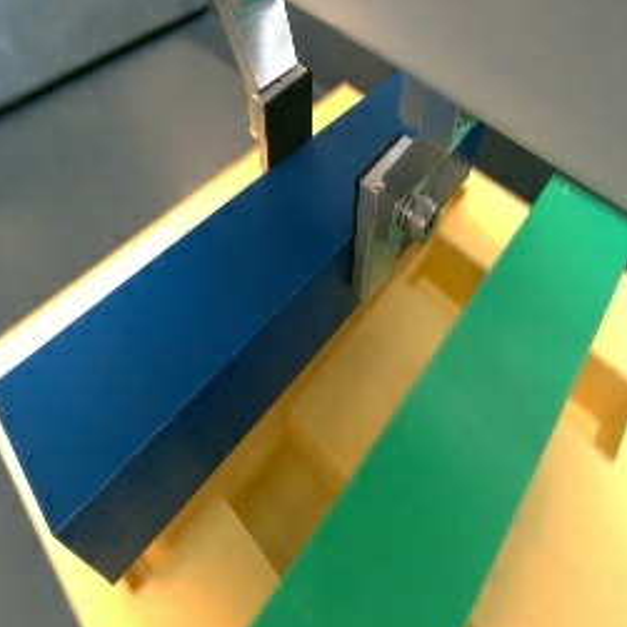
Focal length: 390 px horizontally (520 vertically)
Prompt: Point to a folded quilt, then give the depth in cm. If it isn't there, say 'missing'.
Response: missing

Prompt: Is it the green bar seen at 468,445 or point 603,493 that's closer to the camera? If it isn't there, say 'missing'.
Response: green bar seen at 468,445

Prompt: Say which is nearer to the lens: point 71,81 or point 378,398.
Response: point 378,398

Prompt: Does the camera see point 620,363 at a greater distance than point 473,493? (yes/no)
Response: yes

